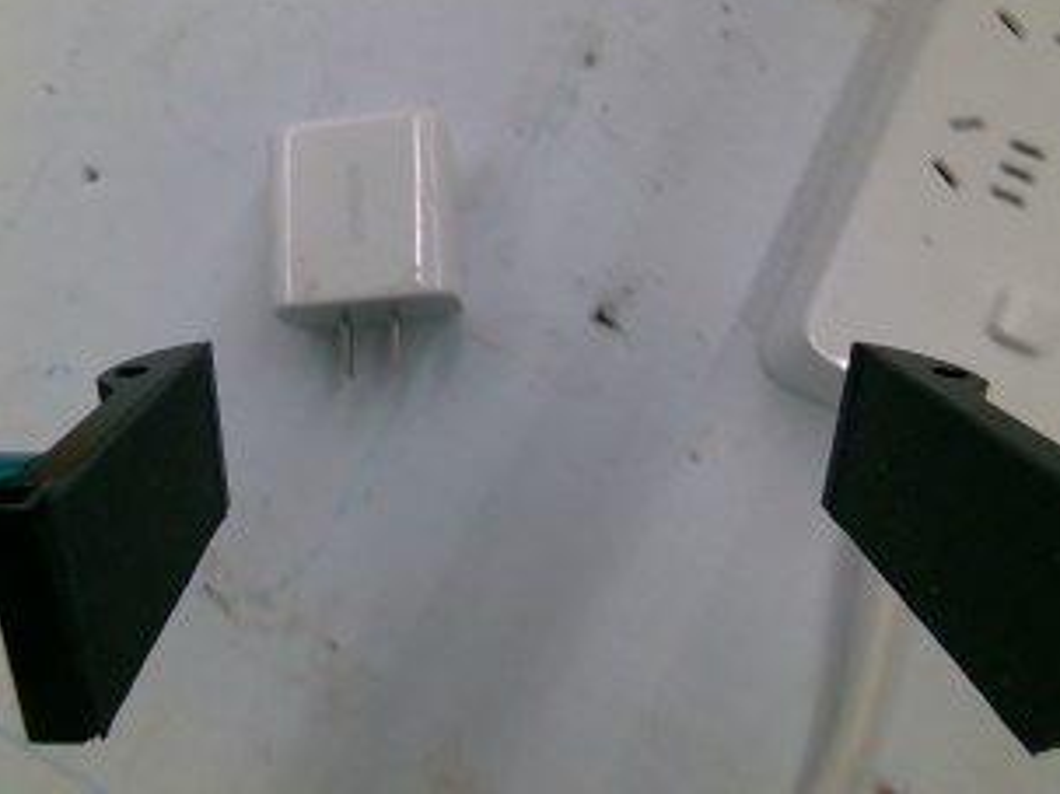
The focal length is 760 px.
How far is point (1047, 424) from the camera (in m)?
0.16
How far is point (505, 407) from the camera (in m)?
0.20
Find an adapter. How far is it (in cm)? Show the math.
Location: (362, 211)
Endpoints: (351, 118), (367, 320)
Size in pixels = √((367 - 351)² + (320 - 118)²) = 203 px
Actual size ≈ 5.1 cm
Distance from the camera = focal length × actual size / size in pixels = 760 × 5.1 / 203 = 19.1 cm
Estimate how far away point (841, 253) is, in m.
0.17
